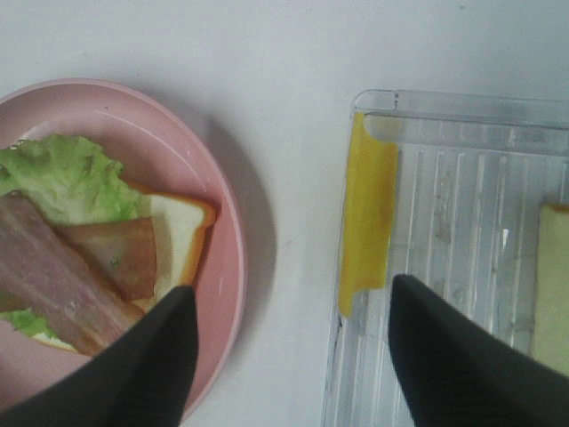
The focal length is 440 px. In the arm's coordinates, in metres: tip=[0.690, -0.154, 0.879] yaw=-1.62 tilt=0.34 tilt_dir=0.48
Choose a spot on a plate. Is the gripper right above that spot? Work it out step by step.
Plate: pixel (163, 155)
Spot straight below the gripper: (322, 234)
Error right in the picture ~ -0.095 m
Error up in the picture ~ 0.046 m
Picture right, in the arm's axes = (cos(yaw), sin(yaw)) = (cos(-1.62), sin(-1.62)) = (-0.049, -0.999)
Picture up, in the arm's axes = (-sin(yaw), cos(yaw)) = (0.999, -0.049)
Move = error right * picture right + error up * picture up = -0.095 * (-0.049, -0.999) + 0.046 * (0.999, -0.049) = (0.051, 0.093) m
Goal = tip + move = (0.690, -0.154) + (0.051, 0.093) = (0.741, -0.061) m
Length of the move = sqrt(0.051**2 + 0.093**2) = 0.106 m
Lined up (within 0.02 m)? 0.106 >= 0.02, so no
